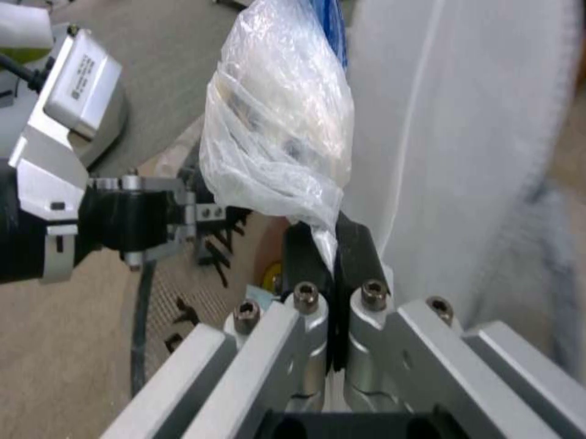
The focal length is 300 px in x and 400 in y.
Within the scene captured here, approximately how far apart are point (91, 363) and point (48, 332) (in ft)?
0.46

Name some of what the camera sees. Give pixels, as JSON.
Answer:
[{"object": "crinkled liner bag", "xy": [278, 135]}]

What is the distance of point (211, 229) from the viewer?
0.23 meters

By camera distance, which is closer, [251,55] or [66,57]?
[251,55]

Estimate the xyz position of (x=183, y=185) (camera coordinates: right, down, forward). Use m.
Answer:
(-0.078, -0.019, 0.205)

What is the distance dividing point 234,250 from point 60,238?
13.2 cm

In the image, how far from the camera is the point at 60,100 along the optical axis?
0.514ft

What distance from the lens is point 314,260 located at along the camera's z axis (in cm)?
10.5

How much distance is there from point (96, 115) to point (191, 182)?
0.07m

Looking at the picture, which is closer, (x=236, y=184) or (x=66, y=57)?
(x=236, y=184)

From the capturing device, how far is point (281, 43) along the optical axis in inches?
4.03

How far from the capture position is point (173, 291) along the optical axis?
0.22 m

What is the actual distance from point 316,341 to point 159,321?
0.521 feet

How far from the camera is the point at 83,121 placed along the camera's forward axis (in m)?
0.16

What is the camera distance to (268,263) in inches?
11.37

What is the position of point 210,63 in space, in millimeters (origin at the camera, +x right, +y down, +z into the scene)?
(-355, -497, 1241)

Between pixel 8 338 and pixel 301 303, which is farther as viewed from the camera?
pixel 8 338

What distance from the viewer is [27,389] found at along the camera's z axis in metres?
0.57
